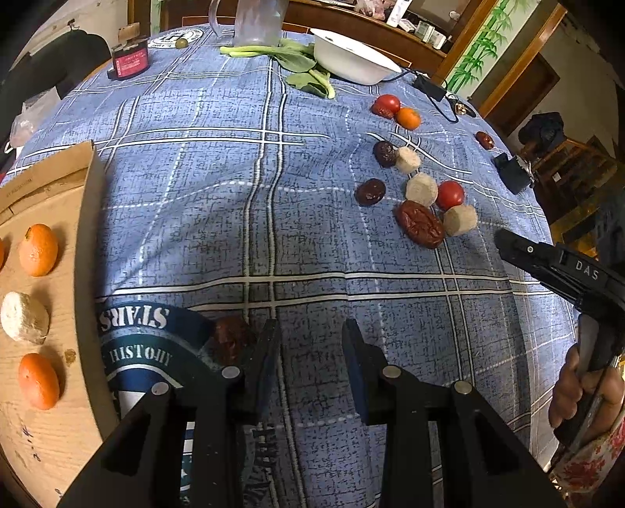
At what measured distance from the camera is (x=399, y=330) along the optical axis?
150 mm

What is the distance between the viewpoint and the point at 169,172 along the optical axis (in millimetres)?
150

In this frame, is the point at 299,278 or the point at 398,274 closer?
the point at 299,278

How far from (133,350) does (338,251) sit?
14.4cm

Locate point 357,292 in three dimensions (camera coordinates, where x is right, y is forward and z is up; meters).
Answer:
(0.030, 0.153, -0.019)

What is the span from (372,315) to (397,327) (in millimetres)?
20

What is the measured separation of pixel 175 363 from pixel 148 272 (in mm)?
57

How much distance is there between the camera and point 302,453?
0.104m

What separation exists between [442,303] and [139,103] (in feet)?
1.119

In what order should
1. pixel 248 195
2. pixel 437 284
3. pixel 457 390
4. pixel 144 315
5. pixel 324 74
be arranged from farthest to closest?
pixel 324 74
pixel 437 284
pixel 248 195
pixel 144 315
pixel 457 390

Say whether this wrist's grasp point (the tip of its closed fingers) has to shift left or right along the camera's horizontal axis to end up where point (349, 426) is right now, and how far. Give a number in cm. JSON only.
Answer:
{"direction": "right", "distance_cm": 2.3}

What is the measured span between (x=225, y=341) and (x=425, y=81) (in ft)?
1.819

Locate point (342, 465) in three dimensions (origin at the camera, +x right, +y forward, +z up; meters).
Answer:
(0.018, 0.104, -0.120)

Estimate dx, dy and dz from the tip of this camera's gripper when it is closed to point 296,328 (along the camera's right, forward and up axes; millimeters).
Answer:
(-8, 2, -2)

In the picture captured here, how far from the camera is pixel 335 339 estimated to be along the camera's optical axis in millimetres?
136

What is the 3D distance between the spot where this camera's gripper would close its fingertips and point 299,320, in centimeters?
0.8

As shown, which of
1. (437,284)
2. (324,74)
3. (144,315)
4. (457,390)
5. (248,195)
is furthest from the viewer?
(324,74)

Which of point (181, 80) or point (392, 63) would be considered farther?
point (392, 63)

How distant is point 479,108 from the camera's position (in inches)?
27.13

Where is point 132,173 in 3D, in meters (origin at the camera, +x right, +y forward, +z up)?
(-0.141, 0.141, 0.071)

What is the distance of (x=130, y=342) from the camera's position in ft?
0.337

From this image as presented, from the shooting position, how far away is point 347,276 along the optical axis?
0.155m

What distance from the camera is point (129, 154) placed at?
147 mm

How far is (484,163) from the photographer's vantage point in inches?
12.18

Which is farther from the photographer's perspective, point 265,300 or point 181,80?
point 181,80

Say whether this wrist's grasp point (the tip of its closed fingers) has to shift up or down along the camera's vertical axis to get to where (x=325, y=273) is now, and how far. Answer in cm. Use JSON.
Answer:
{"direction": "up", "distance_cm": 2.9}

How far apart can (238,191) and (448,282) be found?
0.579 feet
